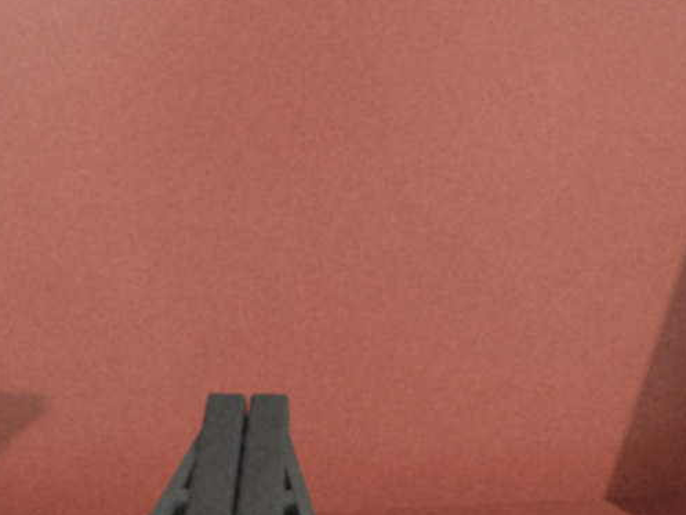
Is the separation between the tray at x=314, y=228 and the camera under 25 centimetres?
Yes.
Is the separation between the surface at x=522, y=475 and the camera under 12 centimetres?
No.
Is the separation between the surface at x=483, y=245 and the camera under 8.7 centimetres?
No.
